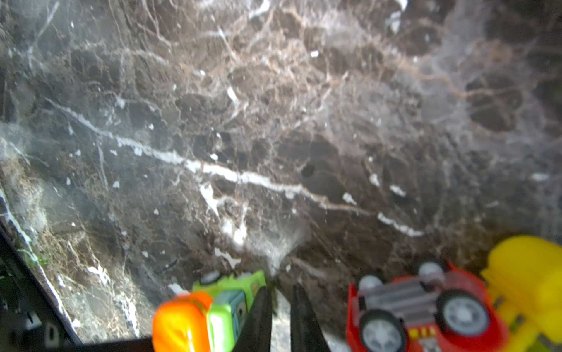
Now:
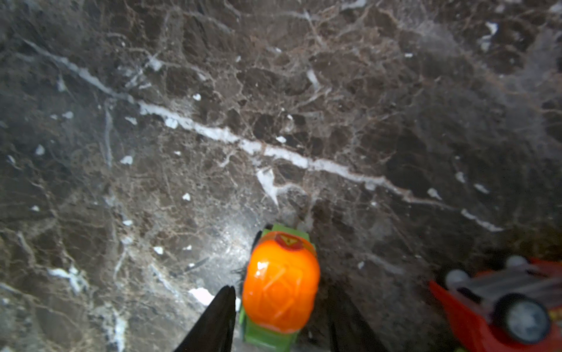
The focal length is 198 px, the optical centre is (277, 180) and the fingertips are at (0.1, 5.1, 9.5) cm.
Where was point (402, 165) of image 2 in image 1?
[317, 172]
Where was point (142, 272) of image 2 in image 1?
[138, 271]
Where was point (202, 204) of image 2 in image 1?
[166, 217]
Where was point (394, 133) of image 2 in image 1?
[306, 139]
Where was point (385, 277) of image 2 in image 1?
[310, 280]
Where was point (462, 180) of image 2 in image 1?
[377, 183]
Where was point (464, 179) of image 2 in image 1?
[379, 181]
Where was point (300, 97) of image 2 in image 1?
[224, 115]
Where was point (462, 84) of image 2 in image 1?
[371, 77]
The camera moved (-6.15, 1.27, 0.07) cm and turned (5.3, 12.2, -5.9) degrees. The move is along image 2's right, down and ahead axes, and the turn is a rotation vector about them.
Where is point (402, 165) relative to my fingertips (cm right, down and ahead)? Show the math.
In image 1: (317, 172)
Lens distortion: small
Without the rotation = (317, 172) rotated by (-5.3, -12.2, 5.9) degrees = (274, 192)
Shift in x = 274 − 402 = -128 px
Pixels from centre = 274 − 277 = -3 px
Depth = (focal length × move right − pixels from centre × move ahead) ÷ shift = (198 × (-6.15) − (-3) × 0.07) ÷ (-128) = (-1217.7 − (-0.21)) ÷ (-128) = -1217.49 ÷ (-128) = 9.5 cm
Right of the camera = (x − centre x) × depth ÷ focal length = (402 − 277) × 9.5 ÷ 198 = 6.0 cm
Down from the camera = (y − centre y) × depth ÷ focal length = (165 − 180) × 9.5 ÷ 198 = -0.7 cm
From the fingertips = (right, down, depth) − fingertips = (6.0, -0.7, 9.5) − (0.1, 5.1, 9.5) = (5.9, -5.8, 0.0) cm
Between the fingers? no
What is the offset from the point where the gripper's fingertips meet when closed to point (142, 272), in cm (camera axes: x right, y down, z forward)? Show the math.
In image 1: (138, 271)
Lens distortion: small
Without the rotation = (138, 271) rotated by (-5.3, -12.2, 5.9) degrees = (39, 296)
Shift in x = 39 − 142 = -103 px
Pixels from centre = 39 − 277 = -238 px
Depth = (focal length × move right − pixels from centre × move ahead) ÷ shift = (198 × (-6.15) − (-238) × 0.07) ÷ (-103) = (-1217.7 − (-16.66)) ÷ (-103) = -1201.04 ÷ (-103) = 11.7 cm
Right of the camera ≈ -8.0 cm
Down from the camera ≈ 5.1 cm
From the fingertips = (right, down, depth) − fingertips = (-8.0, 5.1, 11.7) − (0.1, 5.1, 9.5) = (-8.1, 0.0, 2.2) cm
Between the fingers? no
